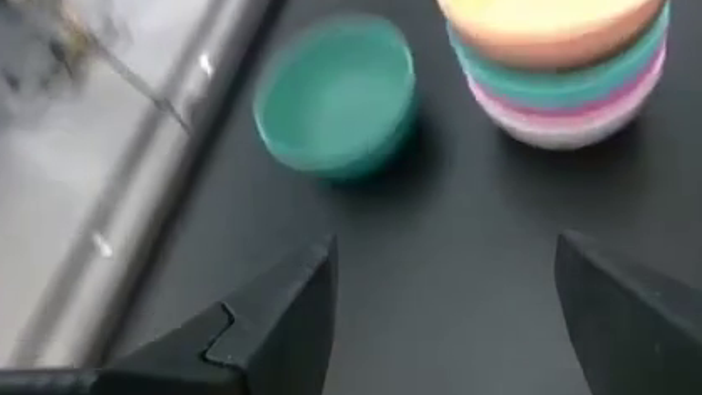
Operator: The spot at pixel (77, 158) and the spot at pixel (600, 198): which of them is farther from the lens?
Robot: spot at pixel (77, 158)
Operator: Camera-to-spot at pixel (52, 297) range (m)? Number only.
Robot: 1.83
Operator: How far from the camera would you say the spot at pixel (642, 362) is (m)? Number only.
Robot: 0.07
